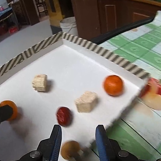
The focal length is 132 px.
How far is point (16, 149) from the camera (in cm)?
16.3
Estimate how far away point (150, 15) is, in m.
0.888
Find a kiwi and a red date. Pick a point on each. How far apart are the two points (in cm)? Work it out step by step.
Kiwi: pixel (70, 149), depth ≈ 14.0 cm
Red date: pixel (64, 116), depth ≈ 17.2 cm
Gap in the image plane ≈ 3.4 cm
Depth gap = 17.2 - 14.0 = 3.2 cm
Straight-line distance = √(gap in the image plane² + depth gap²) = √(3.4² + 3.2²) = 4.7 cm
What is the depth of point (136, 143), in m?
0.152
